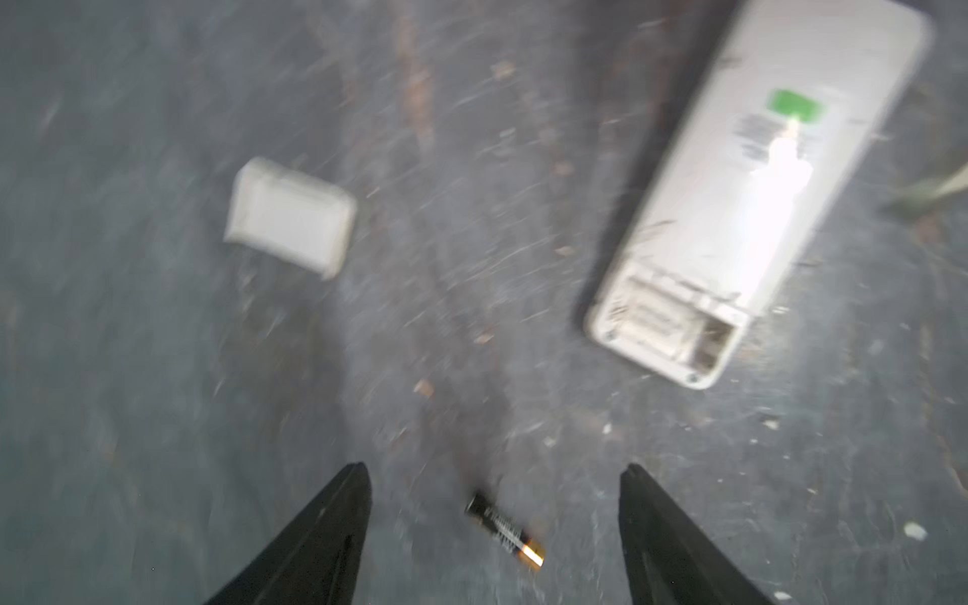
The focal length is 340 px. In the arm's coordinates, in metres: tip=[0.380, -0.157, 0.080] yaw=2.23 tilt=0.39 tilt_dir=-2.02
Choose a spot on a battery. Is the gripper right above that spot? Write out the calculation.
Battery: at (508, 534)
Where the gripper would land: (513, 387)
Error right in the picture ~ -0.002 m
Error up in the picture ~ -0.074 m
Picture right, in the arm's axes = (cos(yaw), sin(yaw)) = (cos(2.23), sin(2.23)) = (-0.612, 0.790)
Picture up, in the arm's axes = (-sin(yaw), cos(yaw)) = (-0.790, -0.612)
Move = error right * picture right + error up * picture up = -0.002 * (-0.612, 0.790) + (-0.074) * (-0.790, -0.612) = (0.060, 0.044) m
New position = tip + move = (0.380, -0.157) + (0.060, 0.044) = (0.440, -0.113) m
Length of the move = sqrt(0.060**2 + 0.044**2) = 0.074 m
Lined up (within 0.02 m)? 0.074 >= 0.02, so no
